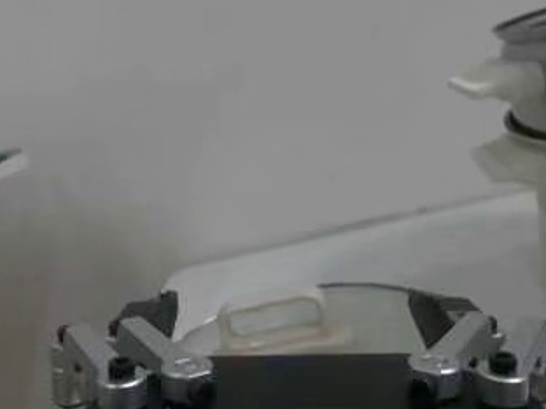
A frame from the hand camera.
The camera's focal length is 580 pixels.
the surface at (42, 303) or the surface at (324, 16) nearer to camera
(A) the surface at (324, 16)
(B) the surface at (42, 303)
A

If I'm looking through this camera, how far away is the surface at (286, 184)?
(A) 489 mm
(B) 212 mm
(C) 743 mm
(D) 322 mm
C

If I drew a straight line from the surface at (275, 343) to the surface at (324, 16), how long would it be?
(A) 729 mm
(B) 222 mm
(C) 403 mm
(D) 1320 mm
C

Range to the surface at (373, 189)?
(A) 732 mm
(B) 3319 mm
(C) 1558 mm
A

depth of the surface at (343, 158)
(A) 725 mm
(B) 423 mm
A

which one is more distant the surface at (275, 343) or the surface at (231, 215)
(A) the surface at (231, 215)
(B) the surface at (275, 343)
A

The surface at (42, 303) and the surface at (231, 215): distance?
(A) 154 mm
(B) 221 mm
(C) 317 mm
C

